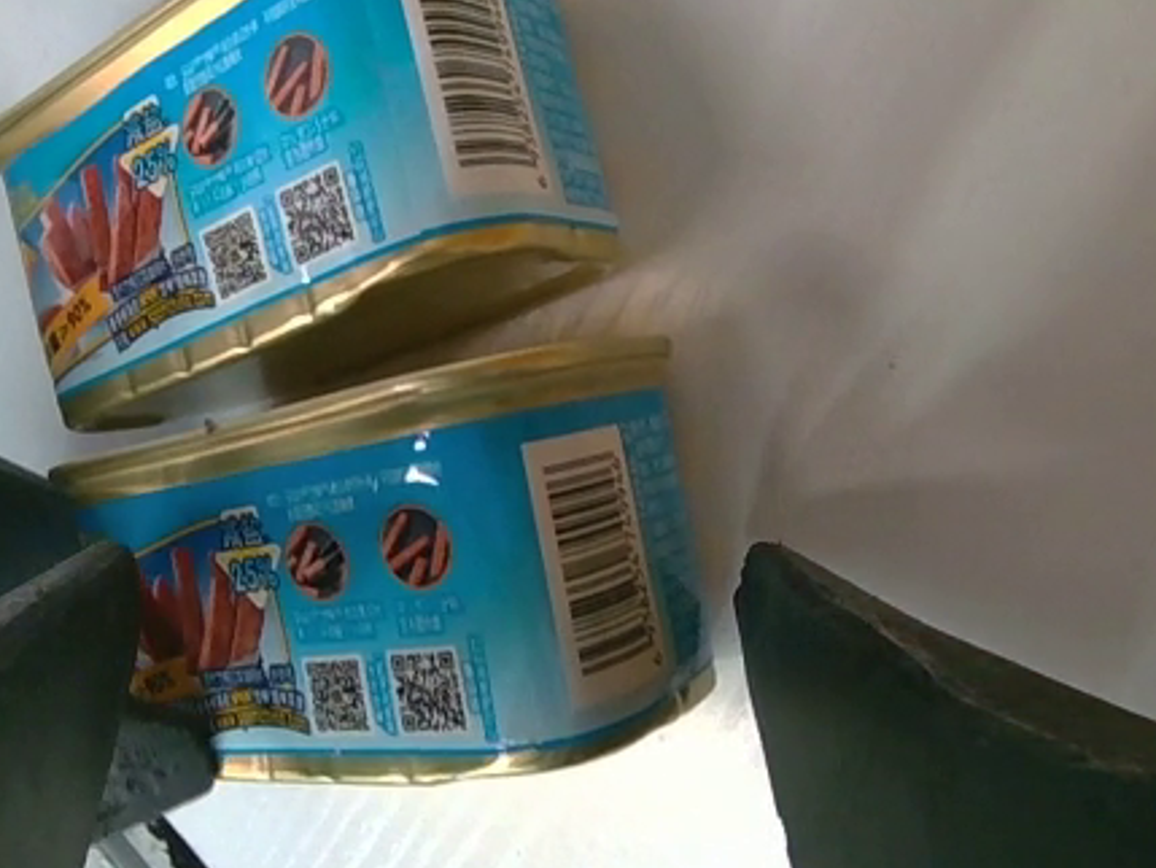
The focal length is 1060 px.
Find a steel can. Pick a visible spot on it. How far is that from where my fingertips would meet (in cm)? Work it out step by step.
Where the fingertips would meet: at (437, 564), depth ≈ 14.9 cm
Steel can: at (324, 163), depth ≈ 13.5 cm
Forward = object depth − fingertip depth = 13.5 − 14.9 = -1.4 cm
Right of the fingertips ≈ -1.4 cm
Down from the fingertips ≈ -5.3 cm
Straight-line distance = √(forward² + right² + down²) = √((-1.4)² + (-1.4)² + (-5.3)²) = 5.7 cm
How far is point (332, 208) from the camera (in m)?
0.135
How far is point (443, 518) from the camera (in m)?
0.128
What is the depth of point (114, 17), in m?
0.234
